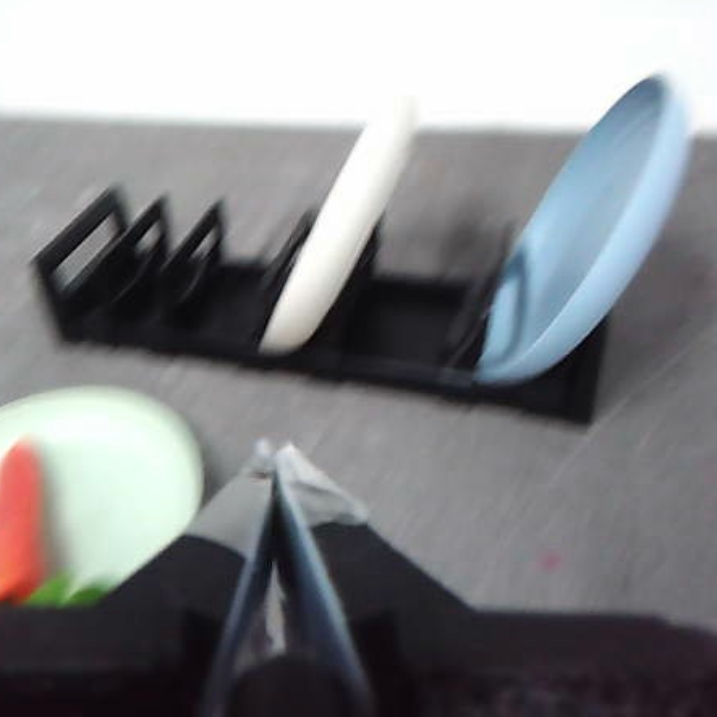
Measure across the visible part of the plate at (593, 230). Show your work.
Physical size ≈ 18.1 cm
Opposite edges: (502, 382), (674, 91)
Apparent size = √((674 - 502)² + (382 - 91)²) = 338 px
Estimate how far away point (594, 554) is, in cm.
38.6
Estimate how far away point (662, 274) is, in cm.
56.3
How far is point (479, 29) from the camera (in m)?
0.726
